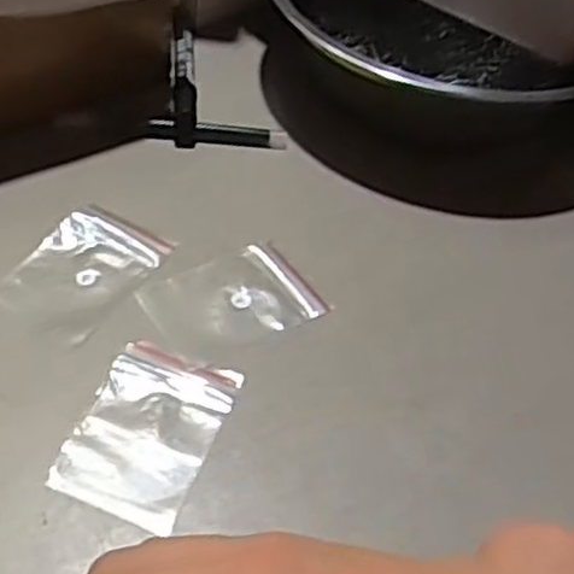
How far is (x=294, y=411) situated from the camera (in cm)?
40.6

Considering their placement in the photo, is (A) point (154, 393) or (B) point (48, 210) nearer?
(A) point (154, 393)

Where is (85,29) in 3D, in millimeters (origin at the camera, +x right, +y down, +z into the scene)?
(-121, -154, 507)

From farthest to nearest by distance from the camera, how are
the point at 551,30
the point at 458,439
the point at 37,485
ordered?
the point at 551,30 → the point at 458,439 → the point at 37,485

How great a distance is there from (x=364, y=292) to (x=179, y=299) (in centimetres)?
9.9

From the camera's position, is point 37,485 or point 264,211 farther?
point 264,211

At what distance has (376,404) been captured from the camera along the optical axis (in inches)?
16.41

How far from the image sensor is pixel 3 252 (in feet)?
1.464

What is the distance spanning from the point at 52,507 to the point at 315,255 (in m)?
0.199

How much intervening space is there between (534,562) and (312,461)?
0.162m

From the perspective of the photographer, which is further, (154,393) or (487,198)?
(487,198)

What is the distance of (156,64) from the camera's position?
56.2 cm

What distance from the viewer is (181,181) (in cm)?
50.6

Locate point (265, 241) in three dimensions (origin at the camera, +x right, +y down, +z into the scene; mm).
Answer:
(-12, -25, 477)

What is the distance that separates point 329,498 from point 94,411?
114 mm

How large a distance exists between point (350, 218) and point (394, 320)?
73 millimetres

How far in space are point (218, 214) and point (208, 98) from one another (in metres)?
0.117

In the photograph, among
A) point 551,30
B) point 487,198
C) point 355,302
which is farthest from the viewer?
point 487,198

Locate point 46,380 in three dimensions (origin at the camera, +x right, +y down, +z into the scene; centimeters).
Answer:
(-11.5, 4.5, 40.2)

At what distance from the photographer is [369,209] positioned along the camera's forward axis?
49.8cm

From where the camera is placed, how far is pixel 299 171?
525mm

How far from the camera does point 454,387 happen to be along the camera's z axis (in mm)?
429

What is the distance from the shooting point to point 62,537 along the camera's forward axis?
34.5cm
